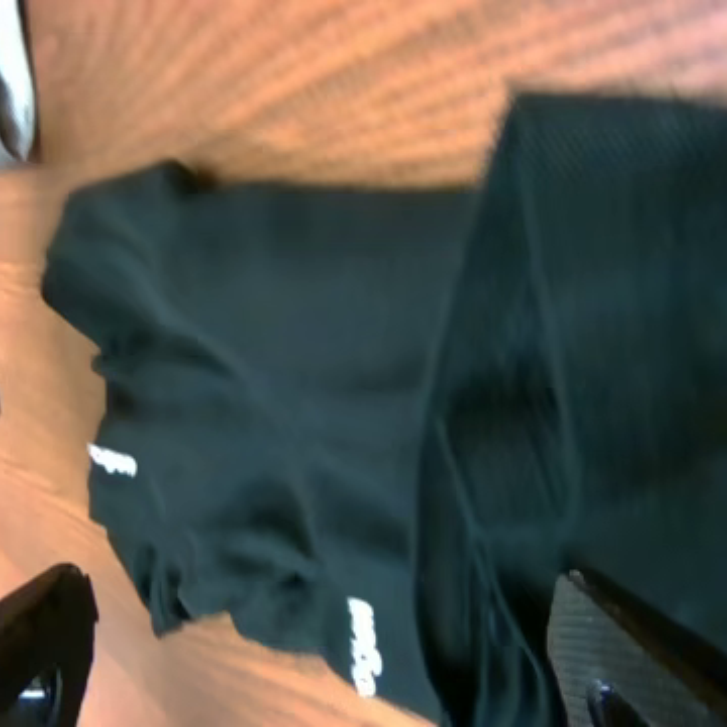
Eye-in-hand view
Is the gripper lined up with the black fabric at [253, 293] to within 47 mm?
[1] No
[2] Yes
[2] Yes
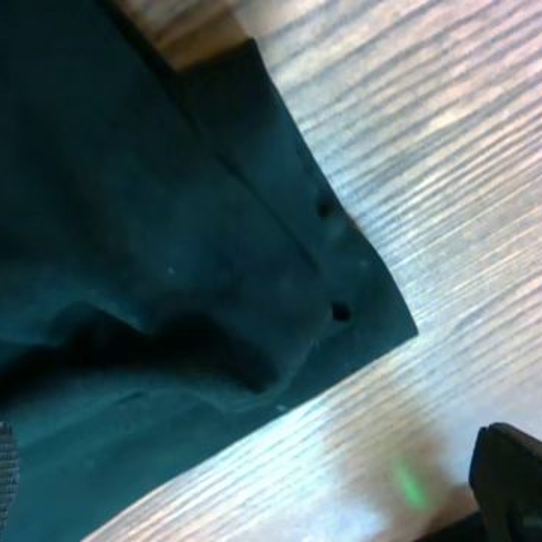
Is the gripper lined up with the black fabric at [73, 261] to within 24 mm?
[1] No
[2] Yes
[1] No
